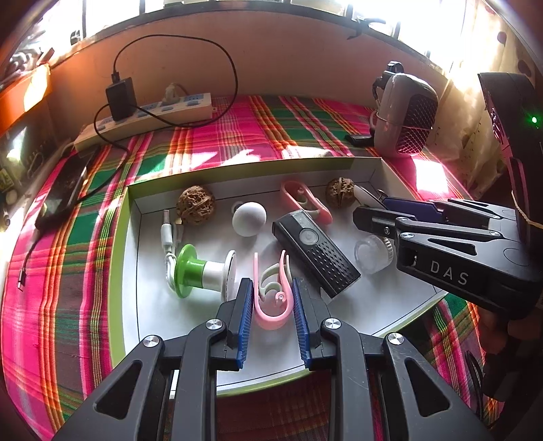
[request] Checking: how far is the pink clip seen at [273, 305] from my camera right now (cm)?
[reply] 11.1cm
[request] What's the distance from my viewpoint to the spot at pixel [238, 130] (cm)?
[reply] 26.5cm
[request] Where along the depth axis is the spot at pixel [111, 262], counting from the camera (cm)?
[reply] 9.6cm
[request] For this image, determine the depth of the spot at pixel [410, 87]. (Unit: cm)
[reply] 17.3cm
[request] the spot at pixel [121, 161] further than 10cm from cam
Answer yes or no.
[reply] yes
